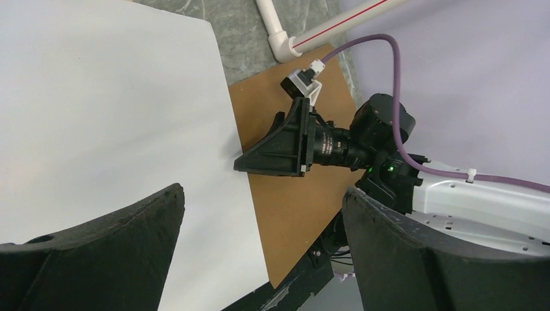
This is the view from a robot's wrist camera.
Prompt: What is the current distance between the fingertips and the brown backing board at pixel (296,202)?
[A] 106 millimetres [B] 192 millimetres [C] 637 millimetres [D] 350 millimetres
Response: D

